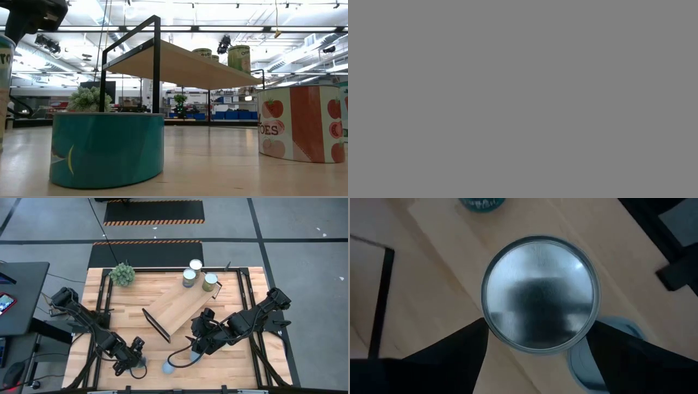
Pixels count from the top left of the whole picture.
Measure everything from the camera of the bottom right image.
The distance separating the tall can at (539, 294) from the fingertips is 27 millimetres.
